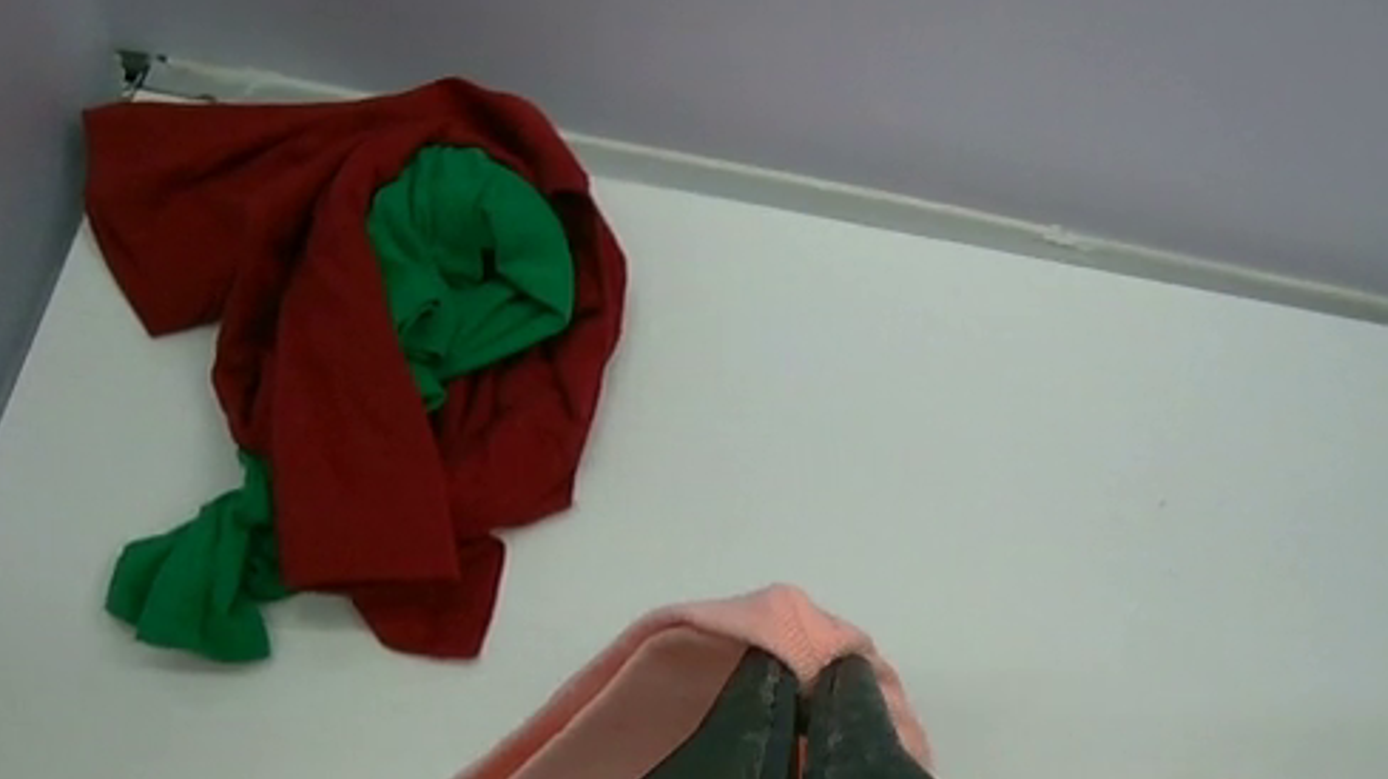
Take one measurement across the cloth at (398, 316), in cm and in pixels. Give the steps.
Real size ≈ 21.8 cm
Edge pixels: (226, 413), (596, 207)
Size in the image = √((596 − 226)² + (413 − 207)²) = 423 px
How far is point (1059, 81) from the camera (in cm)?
70.2
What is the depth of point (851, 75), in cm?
69.7
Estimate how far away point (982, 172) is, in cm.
76.9
